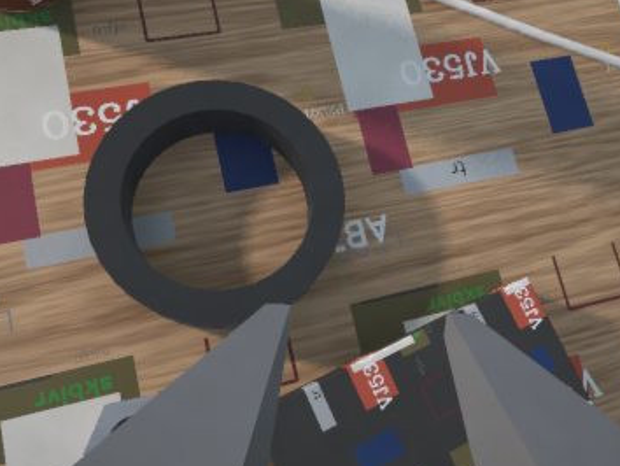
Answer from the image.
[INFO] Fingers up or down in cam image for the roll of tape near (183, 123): up
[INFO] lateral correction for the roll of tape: left
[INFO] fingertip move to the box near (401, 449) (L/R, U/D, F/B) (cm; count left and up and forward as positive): [-1.5, -7.7, 4.3]
